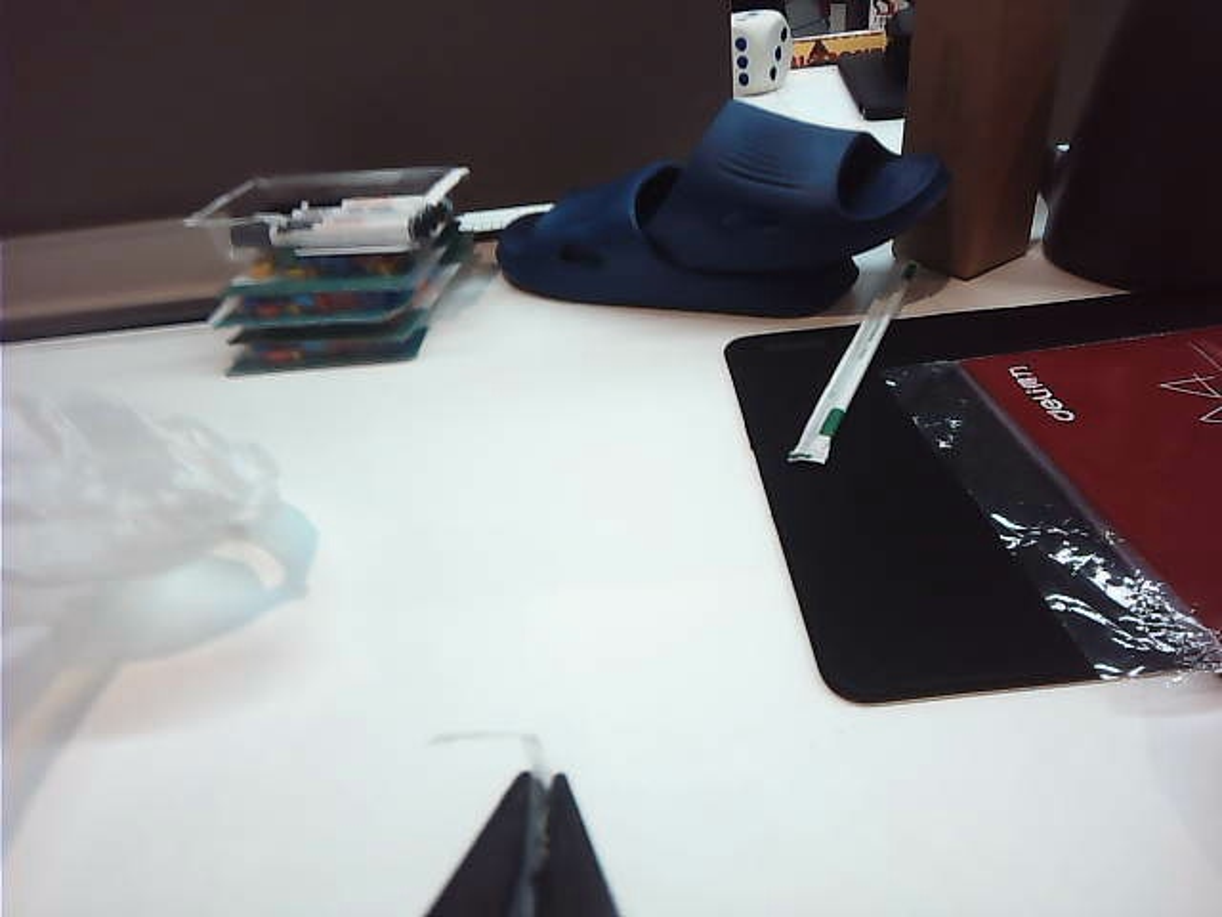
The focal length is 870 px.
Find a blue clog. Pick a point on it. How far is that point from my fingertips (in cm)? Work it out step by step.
Where the fingertips would meet: pixel (540, 794), depth ≈ 9.6 cm
Blue clog: pixel (736, 218), depth ≈ 54.0 cm
Forward = object depth − fingertip depth = 54.0 − 9.6 = 44.4 cm
Right of the fingertips ≈ 8.0 cm
Down from the fingertips ≈ -18.4 cm
Distance = √(forward² + right² + down²) = √(44.4² + 8.0² + (-18.4)²) = 48.7 cm
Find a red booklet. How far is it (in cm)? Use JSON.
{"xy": [1127, 430], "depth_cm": 41.2}
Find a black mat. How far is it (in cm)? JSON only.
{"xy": [898, 554], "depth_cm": 36.4}
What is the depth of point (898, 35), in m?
1.010
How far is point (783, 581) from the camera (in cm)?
36.2
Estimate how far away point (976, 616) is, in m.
0.331
